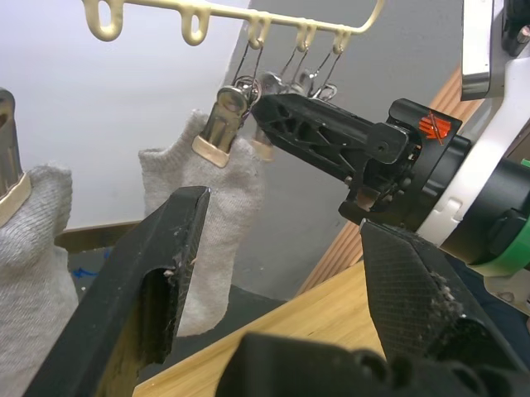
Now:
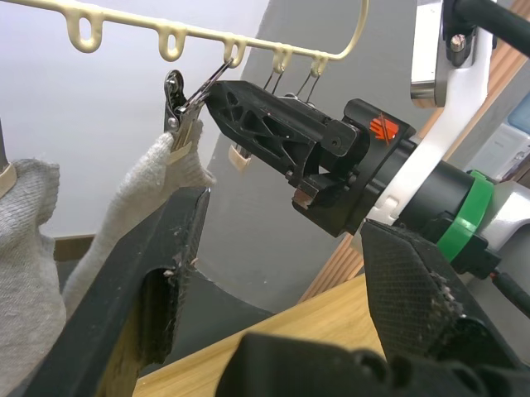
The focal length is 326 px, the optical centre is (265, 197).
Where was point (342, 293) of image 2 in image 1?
[345, 280]
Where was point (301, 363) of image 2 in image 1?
on the gripper
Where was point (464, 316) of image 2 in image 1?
on the gripper
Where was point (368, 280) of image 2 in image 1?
on the gripper
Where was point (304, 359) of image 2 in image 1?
on the gripper
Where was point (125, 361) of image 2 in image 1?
on the gripper
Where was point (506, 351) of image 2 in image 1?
on the gripper
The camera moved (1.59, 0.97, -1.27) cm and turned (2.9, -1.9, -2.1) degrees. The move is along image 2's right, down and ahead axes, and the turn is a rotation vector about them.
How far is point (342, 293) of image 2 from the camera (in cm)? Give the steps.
Match in image 1: (345, 280)
Lens distortion: small
Without the rotation = (345, 280) rotated by (-2.9, 1.9, 2.1) degrees = (354, 302)
Disparity in x = 354 - 342 = 12 px
Pixels from centre = 354 - 265 = 89 px
Depth = (focal length · move right - pixels from centre · move ahead) / disparity = (326 · 1.59 - 89 · (-1.27)) / 12 = (518.34 - (-113.03)) / 12 = 631.37 / 12 = 52.6 cm
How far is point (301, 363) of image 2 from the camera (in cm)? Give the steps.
Match in image 1: it moves with the camera, so can't triangulate
Depth by eye ≈ 4.5 cm
